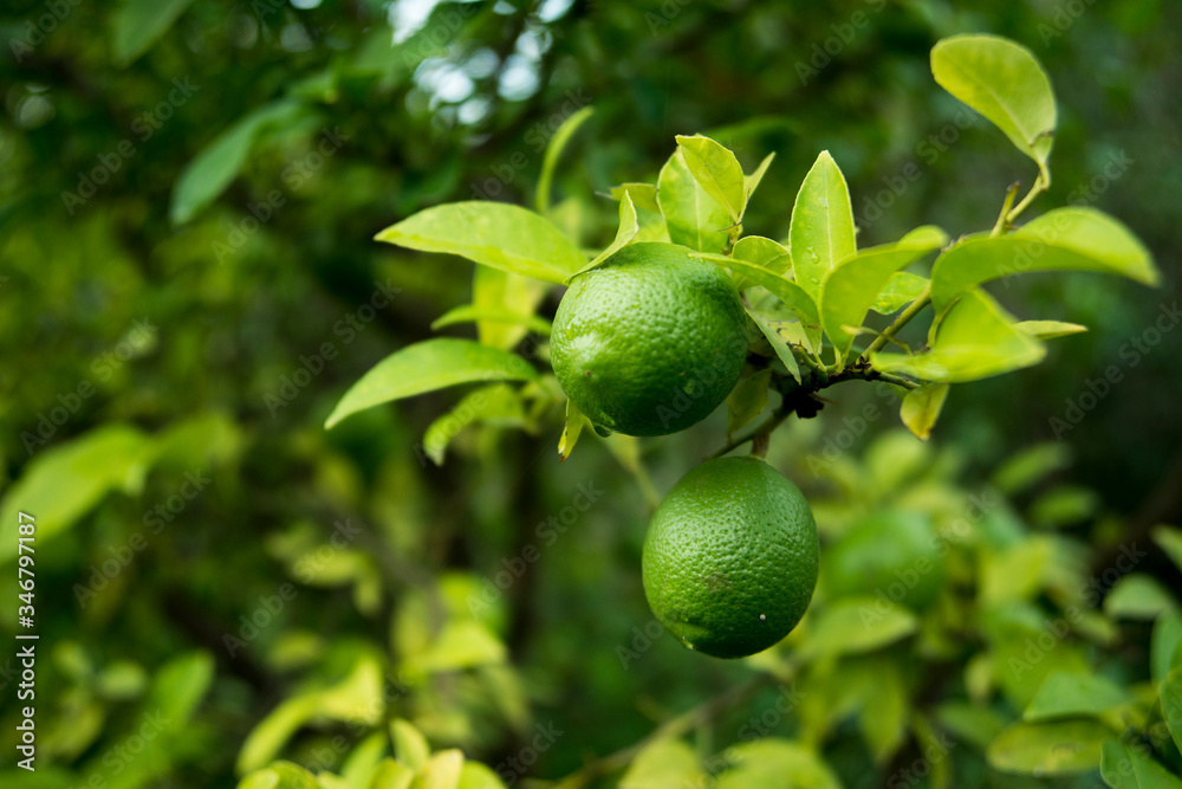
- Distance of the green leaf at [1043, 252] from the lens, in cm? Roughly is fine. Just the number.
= 24
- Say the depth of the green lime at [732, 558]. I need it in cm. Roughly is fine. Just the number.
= 27
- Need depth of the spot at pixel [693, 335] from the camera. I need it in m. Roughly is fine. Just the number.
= 0.27
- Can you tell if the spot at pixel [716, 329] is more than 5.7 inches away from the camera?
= Yes.
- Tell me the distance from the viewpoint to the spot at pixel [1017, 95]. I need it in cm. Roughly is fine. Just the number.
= 27
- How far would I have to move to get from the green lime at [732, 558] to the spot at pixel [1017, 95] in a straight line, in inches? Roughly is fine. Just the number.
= 6
